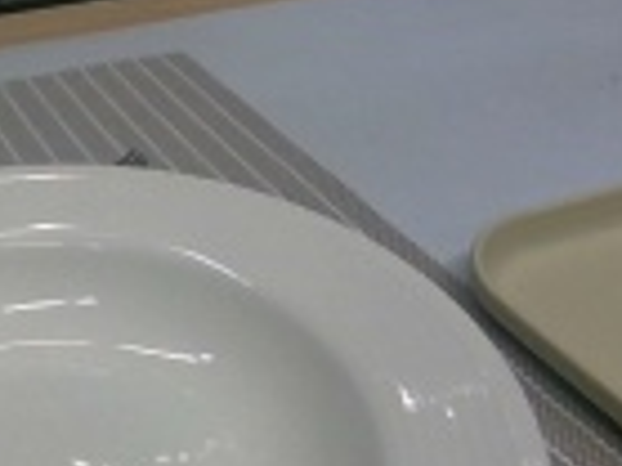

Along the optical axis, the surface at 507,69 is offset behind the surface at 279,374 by 21.4cm.
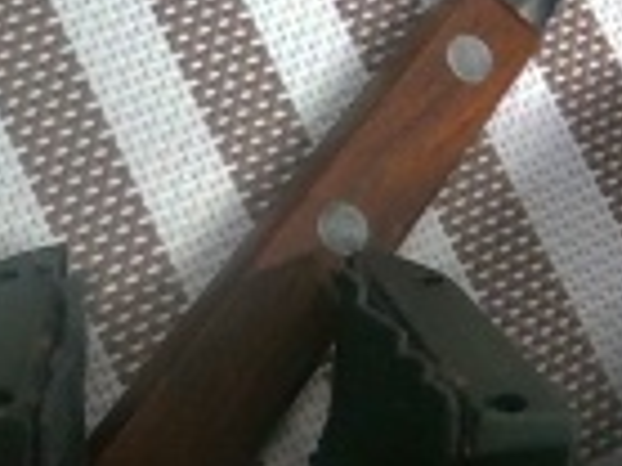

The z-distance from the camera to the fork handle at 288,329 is 9.9cm.
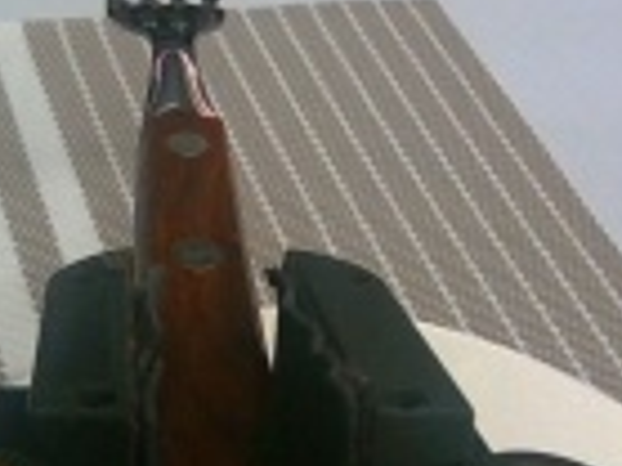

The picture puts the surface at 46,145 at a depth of 26.4cm.
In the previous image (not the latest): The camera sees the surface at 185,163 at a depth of 11.6cm.
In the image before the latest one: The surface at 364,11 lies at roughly 12.9cm from the camera.
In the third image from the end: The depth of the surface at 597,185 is 37.2cm.
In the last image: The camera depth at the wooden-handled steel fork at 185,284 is 12.3cm.
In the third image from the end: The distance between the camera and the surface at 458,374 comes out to 22.2cm.
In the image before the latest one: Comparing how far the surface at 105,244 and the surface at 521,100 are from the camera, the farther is the surface at 521,100.
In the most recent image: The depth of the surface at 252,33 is 32.2cm.
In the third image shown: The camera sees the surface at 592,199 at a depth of 31.9cm.
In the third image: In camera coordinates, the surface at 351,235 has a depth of 27.8cm.
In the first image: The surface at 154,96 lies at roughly 41.0cm from the camera.
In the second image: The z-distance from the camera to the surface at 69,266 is 10.8cm.
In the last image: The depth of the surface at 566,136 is 33.4cm.
